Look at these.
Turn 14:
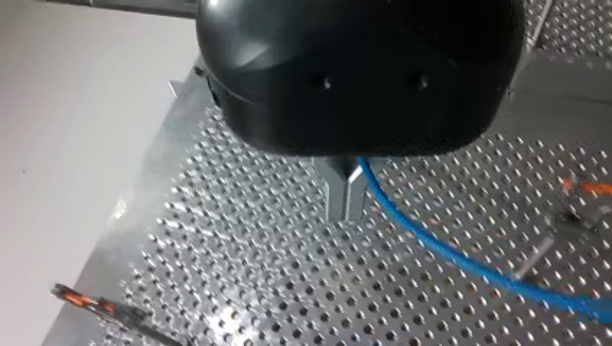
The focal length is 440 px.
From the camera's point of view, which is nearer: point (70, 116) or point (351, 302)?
In the depth comparison of point (70, 116) and point (351, 302), the closer one is point (351, 302).
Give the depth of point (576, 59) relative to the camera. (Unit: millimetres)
The camera is separated from point (576, 59) by 514 millimeters.
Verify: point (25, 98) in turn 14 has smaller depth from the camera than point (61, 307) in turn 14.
no
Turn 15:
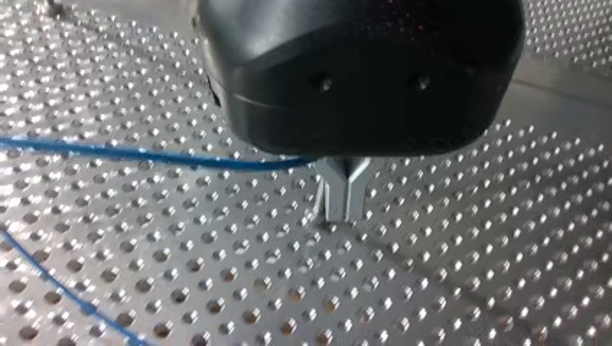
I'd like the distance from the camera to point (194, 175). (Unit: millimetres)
Relative to the camera, point (194, 175) sits at a depth of 287 millimeters.
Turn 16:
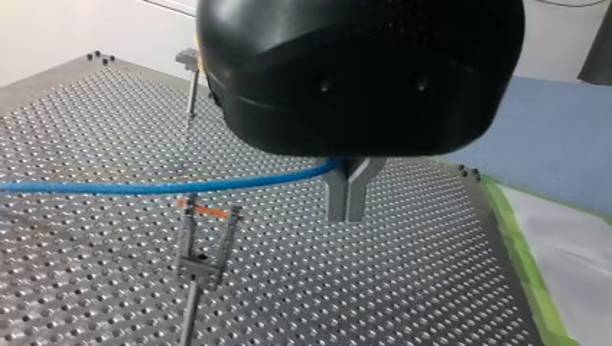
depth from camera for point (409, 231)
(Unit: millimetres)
The estimated depth of point (409, 231) from the camera is 638 millimeters.
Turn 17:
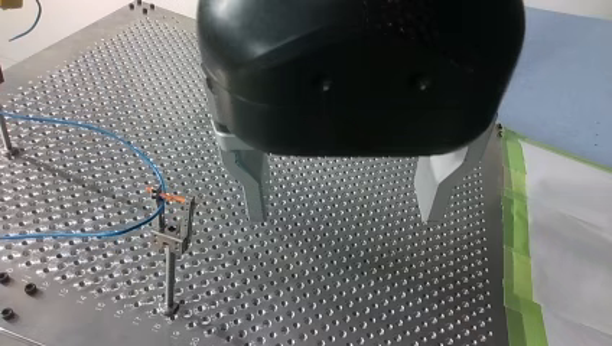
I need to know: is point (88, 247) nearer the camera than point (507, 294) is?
yes
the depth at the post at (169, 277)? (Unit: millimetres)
The depth of the post at (169, 277) is 415 millimeters.
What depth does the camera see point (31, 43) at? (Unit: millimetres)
Along the camera's viewing axis, point (31, 43) is 784 millimeters out.
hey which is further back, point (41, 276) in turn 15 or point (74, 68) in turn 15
Checking point (41, 276) in turn 15 against point (74, 68) in turn 15, the farther from the camera turns out to be point (74, 68) in turn 15.
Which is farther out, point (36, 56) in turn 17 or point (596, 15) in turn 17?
Of point (36, 56) in turn 17 and point (596, 15) in turn 17, the one with the larger depth is point (596, 15) in turn 17.
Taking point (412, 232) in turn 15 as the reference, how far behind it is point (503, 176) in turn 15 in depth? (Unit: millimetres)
Seen from the camera, point (503, 176) in turn 15 lies further off than point (412, 232) in turn 15 by about 44 millimeters.
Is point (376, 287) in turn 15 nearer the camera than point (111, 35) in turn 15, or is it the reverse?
Between point (376, 287) in turn 15 and point (111, 35) in turn 15, the one closer to the camera is point (376, 287) in turn 15.
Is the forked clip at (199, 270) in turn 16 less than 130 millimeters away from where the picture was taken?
no
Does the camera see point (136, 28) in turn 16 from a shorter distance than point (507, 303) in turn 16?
no
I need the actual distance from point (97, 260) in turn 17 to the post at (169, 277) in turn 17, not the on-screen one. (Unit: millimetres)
Taking depth into account, point (97, 260) in turn 17 and the post at (169, 277) in turn 17 are 114 millimeters apart.
